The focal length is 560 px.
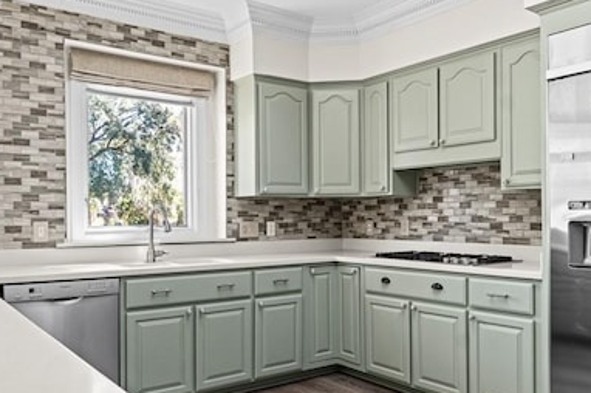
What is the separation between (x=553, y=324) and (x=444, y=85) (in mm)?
1676

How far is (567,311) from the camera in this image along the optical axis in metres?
2.56

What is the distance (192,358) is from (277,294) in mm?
690

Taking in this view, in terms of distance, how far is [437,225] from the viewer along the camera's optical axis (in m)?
4.01

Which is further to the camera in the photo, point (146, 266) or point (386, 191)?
point (386, 191)

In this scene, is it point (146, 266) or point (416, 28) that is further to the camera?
point (416, 28)

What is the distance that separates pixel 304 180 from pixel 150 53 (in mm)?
1389

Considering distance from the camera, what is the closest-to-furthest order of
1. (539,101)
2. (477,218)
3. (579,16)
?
(579,16) → (539,101) → (477,218)

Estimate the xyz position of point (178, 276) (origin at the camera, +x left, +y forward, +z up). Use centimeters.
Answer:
(68, 330, -47)

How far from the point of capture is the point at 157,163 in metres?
4.01

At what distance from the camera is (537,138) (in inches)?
121

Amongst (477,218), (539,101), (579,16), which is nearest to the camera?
(579,16)

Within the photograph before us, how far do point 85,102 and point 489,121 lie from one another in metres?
2.52

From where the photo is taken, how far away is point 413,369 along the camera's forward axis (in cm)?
338

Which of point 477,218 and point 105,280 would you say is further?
point 477,218

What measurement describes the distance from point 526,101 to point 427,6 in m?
1.02

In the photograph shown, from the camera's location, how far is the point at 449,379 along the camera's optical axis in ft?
10.4

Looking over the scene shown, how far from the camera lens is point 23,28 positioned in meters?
3.39

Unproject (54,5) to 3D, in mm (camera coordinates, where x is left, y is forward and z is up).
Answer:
(1455, 3489, 1152)

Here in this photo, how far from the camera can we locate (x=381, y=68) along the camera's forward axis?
4101mm

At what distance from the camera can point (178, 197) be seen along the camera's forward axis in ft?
13.4

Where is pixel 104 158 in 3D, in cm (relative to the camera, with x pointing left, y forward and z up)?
(126, 375, 25)

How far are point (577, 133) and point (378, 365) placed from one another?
190cm
